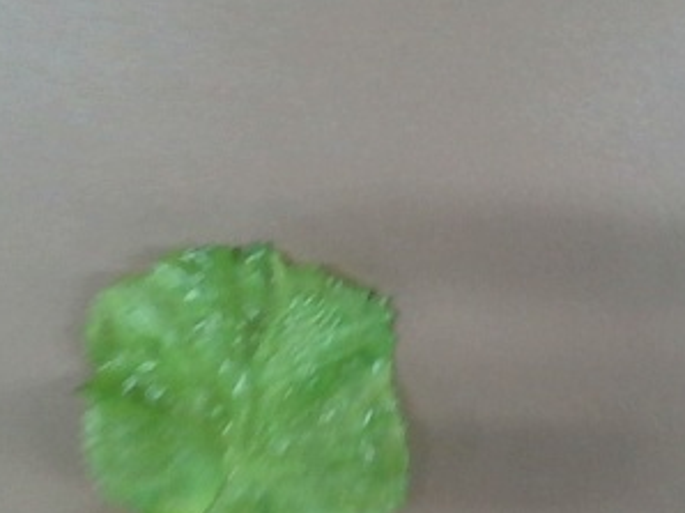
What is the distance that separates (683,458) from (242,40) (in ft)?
0.78

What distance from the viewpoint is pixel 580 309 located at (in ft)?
1.11

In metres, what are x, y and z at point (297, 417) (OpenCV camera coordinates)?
(-0.016, 0.060, 0.329)

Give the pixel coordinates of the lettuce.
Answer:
(242, 429)

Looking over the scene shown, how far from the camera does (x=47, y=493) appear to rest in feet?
1.11

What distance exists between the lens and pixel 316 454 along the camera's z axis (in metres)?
0.33

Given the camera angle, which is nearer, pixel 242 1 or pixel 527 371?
pixel 242 1

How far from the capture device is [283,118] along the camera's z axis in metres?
0.32

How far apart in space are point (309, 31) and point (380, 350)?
0.379 ft

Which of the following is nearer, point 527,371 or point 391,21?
point 391,21

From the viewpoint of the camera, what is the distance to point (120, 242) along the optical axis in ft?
1.07

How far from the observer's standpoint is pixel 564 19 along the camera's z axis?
32.4 cm

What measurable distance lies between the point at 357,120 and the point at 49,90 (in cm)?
10.3

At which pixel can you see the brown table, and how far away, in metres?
(637, 118), 0.330 metres

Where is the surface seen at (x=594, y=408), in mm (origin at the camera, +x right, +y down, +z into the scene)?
(101, 61, 345)

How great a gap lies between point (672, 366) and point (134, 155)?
21.9cm

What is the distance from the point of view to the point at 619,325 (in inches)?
13.42

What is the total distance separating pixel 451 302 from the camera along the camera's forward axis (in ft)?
1.10
